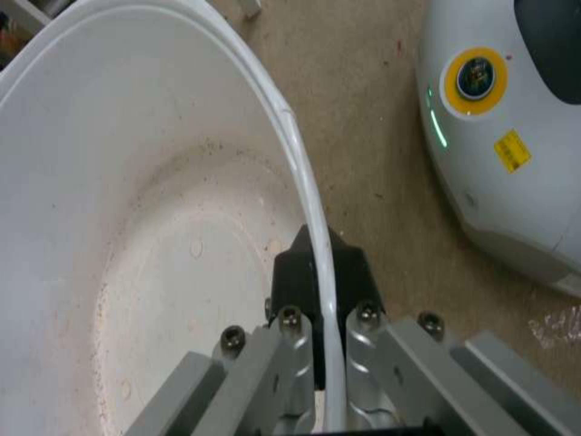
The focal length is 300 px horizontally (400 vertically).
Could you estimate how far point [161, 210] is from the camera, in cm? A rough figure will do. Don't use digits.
Twenty-two centimetres.
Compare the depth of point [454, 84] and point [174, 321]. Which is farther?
Point [454, 84].
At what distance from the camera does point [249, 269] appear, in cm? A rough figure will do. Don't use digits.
Twenty centimetres.
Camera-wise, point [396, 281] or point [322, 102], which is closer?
Point [396, 281].
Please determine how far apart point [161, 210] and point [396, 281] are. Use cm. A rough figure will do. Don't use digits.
Sixty-one centimetres.
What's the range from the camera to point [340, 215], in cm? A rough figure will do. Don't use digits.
Seventy-eight centimetres.
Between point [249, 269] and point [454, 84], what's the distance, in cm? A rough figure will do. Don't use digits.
Forty-four centimetres.
